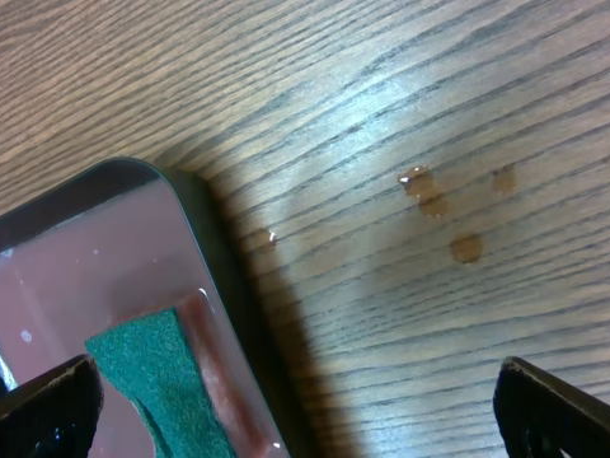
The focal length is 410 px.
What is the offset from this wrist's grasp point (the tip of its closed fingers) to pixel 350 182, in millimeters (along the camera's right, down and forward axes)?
(22, -55, 86)

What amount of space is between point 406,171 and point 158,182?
115mm

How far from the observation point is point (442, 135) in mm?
169

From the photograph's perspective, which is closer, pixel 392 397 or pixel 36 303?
pixel 392 397

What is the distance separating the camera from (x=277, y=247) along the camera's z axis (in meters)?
0.194

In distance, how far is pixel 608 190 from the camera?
16.0 centimetres

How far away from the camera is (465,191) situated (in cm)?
17.1

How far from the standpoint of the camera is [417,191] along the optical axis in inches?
6.89

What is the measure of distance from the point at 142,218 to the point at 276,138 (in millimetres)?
78

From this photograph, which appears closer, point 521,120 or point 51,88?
point 521,120

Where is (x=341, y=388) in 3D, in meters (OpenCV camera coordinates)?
(0.018, 0.077, 0.200)

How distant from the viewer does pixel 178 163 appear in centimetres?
19.7

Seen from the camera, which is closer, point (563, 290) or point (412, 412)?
point (563, 290)

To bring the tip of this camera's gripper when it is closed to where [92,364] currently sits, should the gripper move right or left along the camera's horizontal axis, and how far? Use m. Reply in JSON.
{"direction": "left", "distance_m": 0.046}

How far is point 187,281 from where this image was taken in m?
0.204

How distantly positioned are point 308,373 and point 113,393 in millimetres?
114

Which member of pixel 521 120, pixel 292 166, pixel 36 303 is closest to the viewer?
pixel 521 120

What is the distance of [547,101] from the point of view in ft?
0.519

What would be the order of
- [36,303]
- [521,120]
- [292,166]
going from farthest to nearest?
[36,303] → [292,166] → [521,120]

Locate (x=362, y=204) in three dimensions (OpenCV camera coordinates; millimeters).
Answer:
(25, -11, 181)

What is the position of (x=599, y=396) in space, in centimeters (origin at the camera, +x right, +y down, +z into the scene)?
(12.4, 7.0, 17.5)

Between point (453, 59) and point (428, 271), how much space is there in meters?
0.087

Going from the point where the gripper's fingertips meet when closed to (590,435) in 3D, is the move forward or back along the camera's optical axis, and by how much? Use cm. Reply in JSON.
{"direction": "back", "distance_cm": 2.9}

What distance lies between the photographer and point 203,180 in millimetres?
195

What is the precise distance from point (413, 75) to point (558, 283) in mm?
103

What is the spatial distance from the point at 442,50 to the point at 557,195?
0.239ft

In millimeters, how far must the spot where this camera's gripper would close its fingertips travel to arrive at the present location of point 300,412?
122
